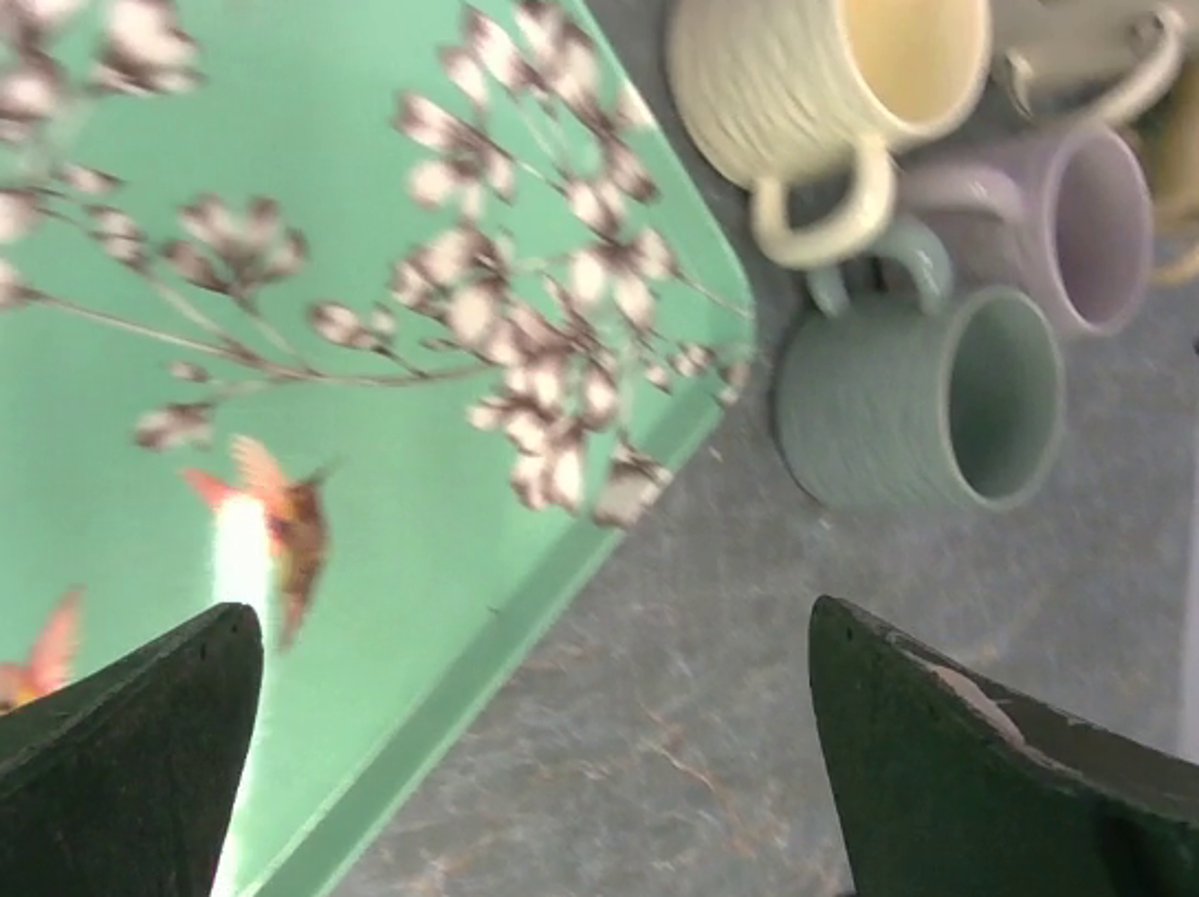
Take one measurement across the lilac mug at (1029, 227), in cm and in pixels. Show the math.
Physical size ≈ 8.5 cm
Opposite edges: (1012, 139), (1049, 322)
Size in the image = sqrt((1049 - 1012)^2 + (322 - 139)^2) = 187 px
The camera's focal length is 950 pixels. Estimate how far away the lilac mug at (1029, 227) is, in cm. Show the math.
Distance from the camera = focal length * physical size / size in the image = 950 * 8.5 / 187 = 43.2 cm
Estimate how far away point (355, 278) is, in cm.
32.0
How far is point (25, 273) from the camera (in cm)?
26.7
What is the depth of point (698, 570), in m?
0.420
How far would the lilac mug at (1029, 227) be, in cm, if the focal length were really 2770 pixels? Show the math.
Distance from the camera = focal length * physical size / size in the image = 2770 * 8.5 / 187 = 125.9 cm
